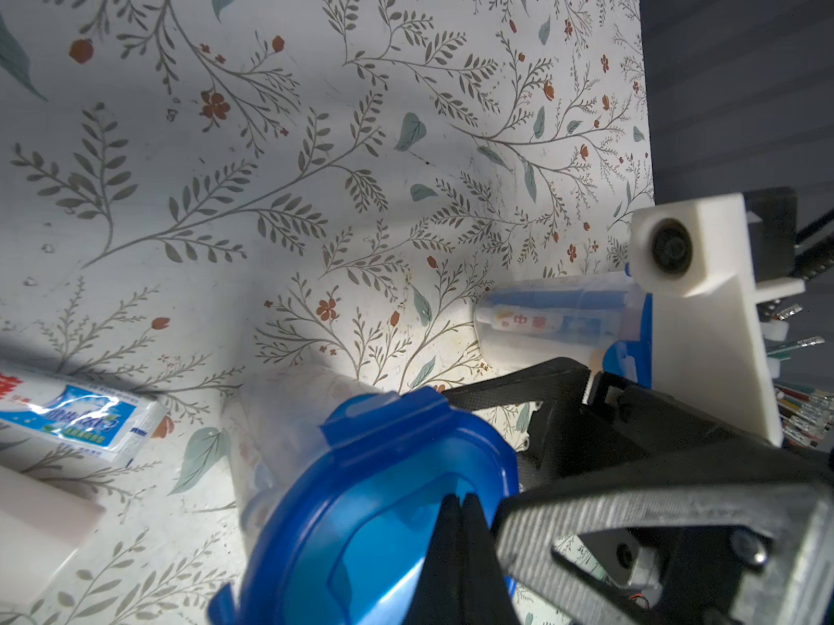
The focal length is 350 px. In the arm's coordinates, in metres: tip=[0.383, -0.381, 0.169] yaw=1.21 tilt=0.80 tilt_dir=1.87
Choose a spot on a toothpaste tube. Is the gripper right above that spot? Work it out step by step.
Toothpaste tube: pixel (94, 417)
Spot straight below the gripper: (455, 510)
Offset right in the image ≈ -0.086 m
Offset up in the image ≈ 0.008 m
Image right, in the arm's axes = (cos(yaw), sin(yaw)) = (cos(1.21), sin(1.21)) = (0.353, 0.936)
Image up, in the arm's axes = (-sin(yaw), cos(yaw)) = (-0.936, 0.353)
Move = offset right × image right + offset up × image up = -0.086 × (0.353, 0.936) + 0.008 × (-0.936, 0.353) = (-0.038, -0.078) m
Target = tip + move = (0.383, -0.381) + (-0.038, -0.078) = (0.345, -0.459) m
Length of the move = √((-0.038)² + (-0.078)²) = 0.087 m
Lined up (within 0.02 m)? 0.087 ≥ 0.02, so no
